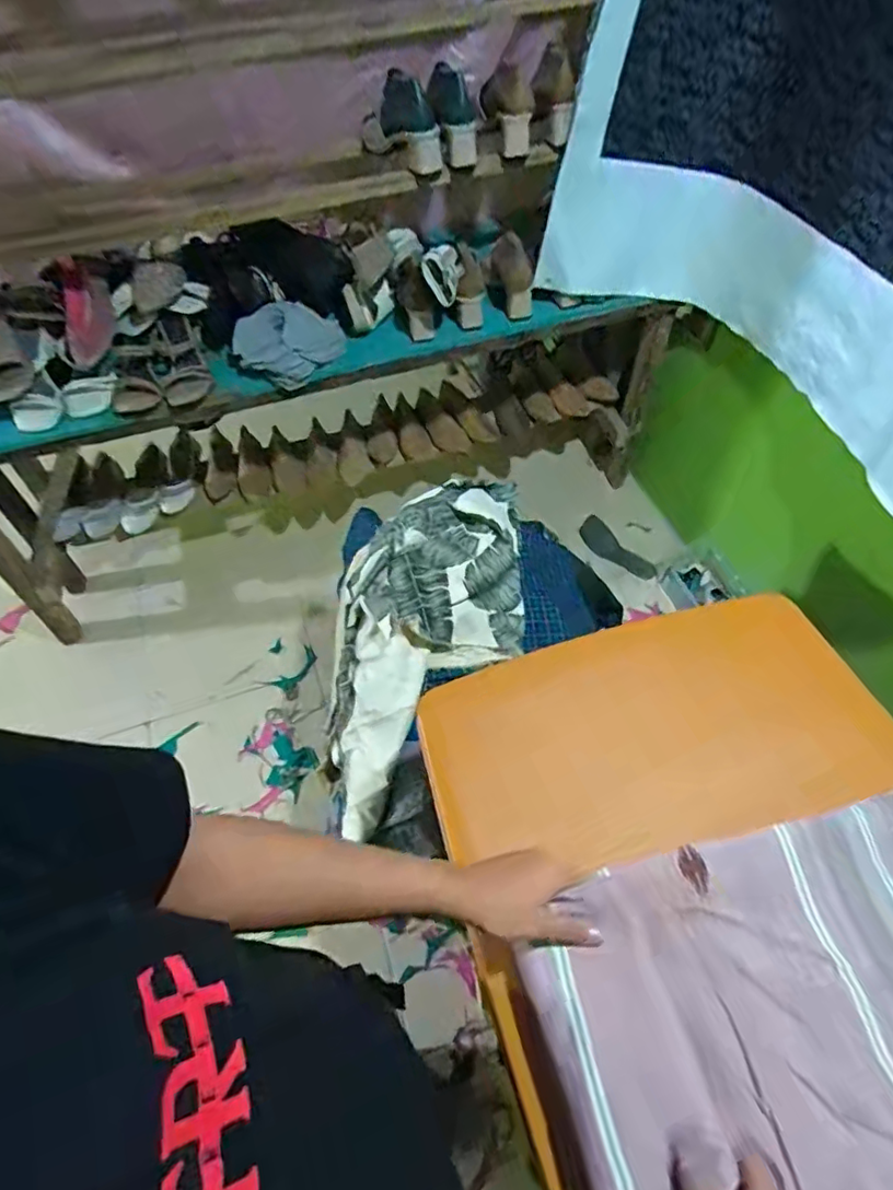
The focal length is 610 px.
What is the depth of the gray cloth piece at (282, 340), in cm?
115.6
